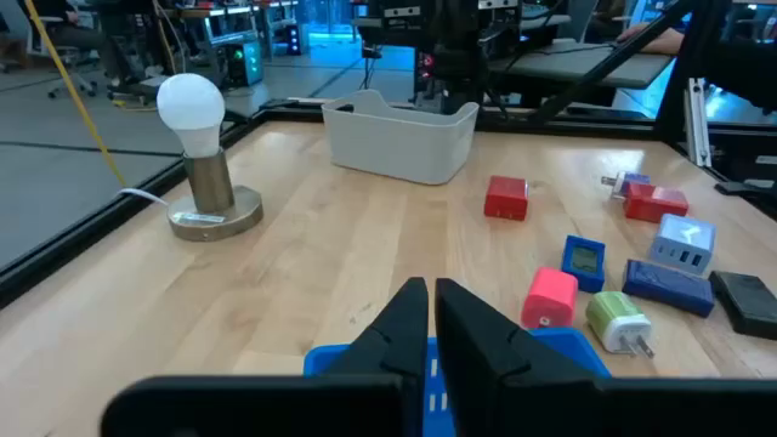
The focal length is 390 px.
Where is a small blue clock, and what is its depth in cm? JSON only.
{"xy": [584, 250], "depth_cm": 37.2}
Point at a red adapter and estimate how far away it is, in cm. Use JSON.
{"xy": [549, 304], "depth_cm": 28.5}
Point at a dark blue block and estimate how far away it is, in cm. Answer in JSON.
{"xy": [653, 283], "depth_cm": 32.4}
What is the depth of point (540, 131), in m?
0.71
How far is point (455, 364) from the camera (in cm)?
8.2
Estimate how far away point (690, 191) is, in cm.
51.9
